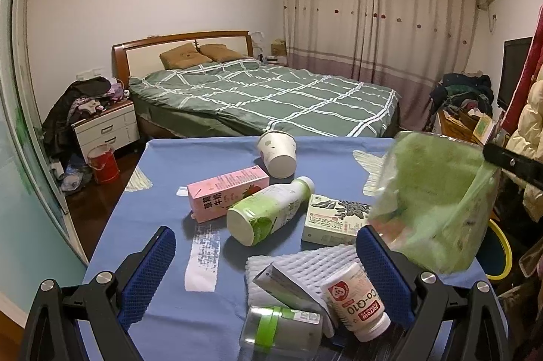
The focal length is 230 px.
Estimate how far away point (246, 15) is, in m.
2.782
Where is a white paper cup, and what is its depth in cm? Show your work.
Pixel: (276, 146)
Opposite edges: (261, 154), (295, 154)
Apparent size = 295 - 261 = 34 px
Physical size ≈ 6.7 cm
Depth = focal length * physical size / apparent size = 230 * 6.7 / 34 = 45.3 cm
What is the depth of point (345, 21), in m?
2.606
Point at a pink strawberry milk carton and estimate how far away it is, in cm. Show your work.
Pixel: (212, 197)
Opposite edges: (190, 204), (269, 182)
Apparent size = sqrt((269 - 190)^2 + (204 - 182)^2) = 82 px
Physical size ≈ 12.5 cm
Depth = focal length * physical size / apparent size = 230 * 12.5 / 82 = 35.1 cm
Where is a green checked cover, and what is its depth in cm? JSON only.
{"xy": [238, 97], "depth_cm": 149.3}
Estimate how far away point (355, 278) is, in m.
0.195
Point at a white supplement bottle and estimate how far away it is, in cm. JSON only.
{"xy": [349, 291], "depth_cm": 18.9}
